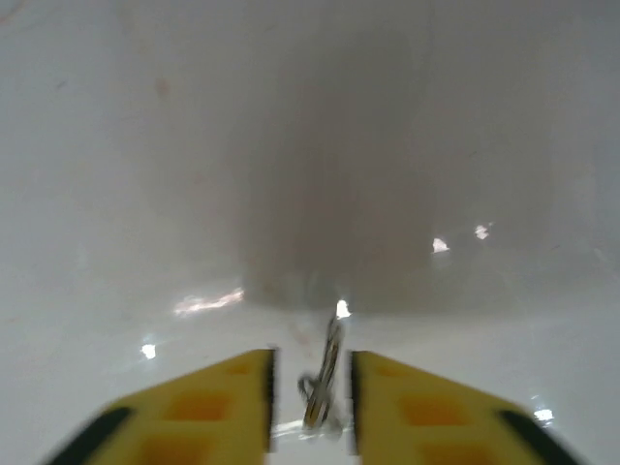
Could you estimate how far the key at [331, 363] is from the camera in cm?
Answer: About 11 cm.
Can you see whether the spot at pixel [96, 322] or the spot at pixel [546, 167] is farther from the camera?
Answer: The spot at pixel [96, 322].
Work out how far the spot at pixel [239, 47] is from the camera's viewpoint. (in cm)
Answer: About 9 cm.
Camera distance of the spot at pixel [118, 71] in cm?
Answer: About 9 cm.
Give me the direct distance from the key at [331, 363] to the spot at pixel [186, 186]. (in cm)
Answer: About 7 cm.
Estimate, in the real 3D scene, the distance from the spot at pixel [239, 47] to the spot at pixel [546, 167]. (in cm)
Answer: About 8 cm.
